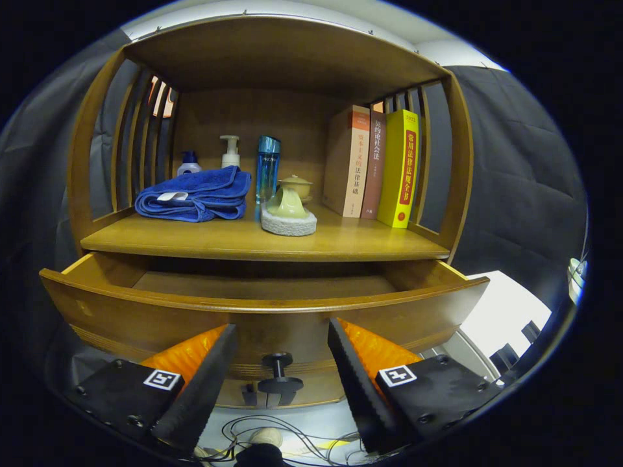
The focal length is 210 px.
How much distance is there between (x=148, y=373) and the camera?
4.8 cm

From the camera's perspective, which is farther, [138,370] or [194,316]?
[194,316]

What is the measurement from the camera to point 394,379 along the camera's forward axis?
6.1 centimetres

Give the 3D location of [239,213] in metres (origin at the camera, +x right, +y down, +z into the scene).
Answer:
(-0.114, -0.037, 0.323)

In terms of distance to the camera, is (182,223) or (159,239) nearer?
(159,239)

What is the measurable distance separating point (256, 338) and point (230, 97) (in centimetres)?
62.0

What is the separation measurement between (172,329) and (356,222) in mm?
359

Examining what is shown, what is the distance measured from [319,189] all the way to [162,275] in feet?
1.515

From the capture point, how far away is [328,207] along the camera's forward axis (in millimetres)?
523

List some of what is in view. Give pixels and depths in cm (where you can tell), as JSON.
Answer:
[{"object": "towel", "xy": [193, 195], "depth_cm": 29.2}, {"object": "drawer", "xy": [258, 305]}]

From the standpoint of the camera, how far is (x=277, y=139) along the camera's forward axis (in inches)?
18.16

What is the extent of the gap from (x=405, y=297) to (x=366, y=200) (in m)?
0.314

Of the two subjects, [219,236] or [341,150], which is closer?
[219,236]

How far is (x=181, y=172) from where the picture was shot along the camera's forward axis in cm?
43.0

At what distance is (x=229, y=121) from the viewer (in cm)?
45.8

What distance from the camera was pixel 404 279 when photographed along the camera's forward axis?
1.233ft

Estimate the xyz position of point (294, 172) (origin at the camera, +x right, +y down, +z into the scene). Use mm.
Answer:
(-42, -188, 551)

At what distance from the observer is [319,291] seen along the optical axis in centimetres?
35.4
